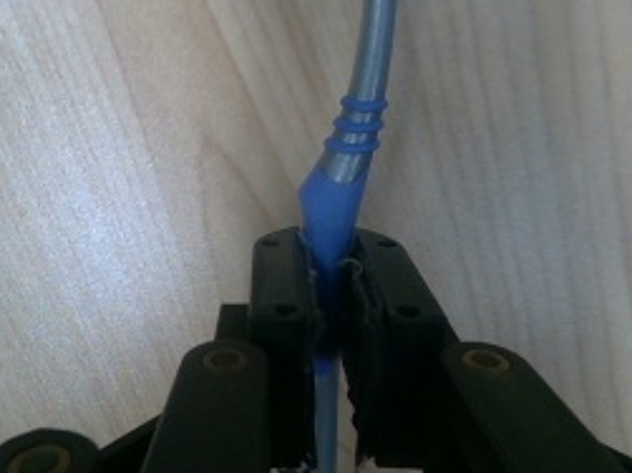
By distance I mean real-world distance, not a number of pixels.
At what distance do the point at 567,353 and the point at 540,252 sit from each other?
2.7 cm

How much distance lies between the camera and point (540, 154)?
126 mm

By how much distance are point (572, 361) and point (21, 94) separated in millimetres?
140

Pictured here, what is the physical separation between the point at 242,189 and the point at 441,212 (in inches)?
1.76

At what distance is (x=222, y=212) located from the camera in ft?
0.390

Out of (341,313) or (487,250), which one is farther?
(487,250)

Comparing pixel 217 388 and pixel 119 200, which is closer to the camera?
pixel 217 388

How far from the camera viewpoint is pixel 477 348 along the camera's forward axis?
76 mm

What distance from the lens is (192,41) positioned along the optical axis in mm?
111

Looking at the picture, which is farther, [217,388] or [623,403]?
[623,403]

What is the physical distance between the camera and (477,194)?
12.6 cm

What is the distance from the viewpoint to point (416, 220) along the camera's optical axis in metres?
0.125

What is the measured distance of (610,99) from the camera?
0.412ft

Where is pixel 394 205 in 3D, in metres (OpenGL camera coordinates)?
(0.017, 0.007, -0.124)

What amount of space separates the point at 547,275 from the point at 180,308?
0.085 metres

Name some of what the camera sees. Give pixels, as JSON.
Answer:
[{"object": "metal utensil", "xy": [363, 64]}]

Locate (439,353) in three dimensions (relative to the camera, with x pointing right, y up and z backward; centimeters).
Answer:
(1.7, -1.6, -7.7)

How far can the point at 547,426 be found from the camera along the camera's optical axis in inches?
2.43
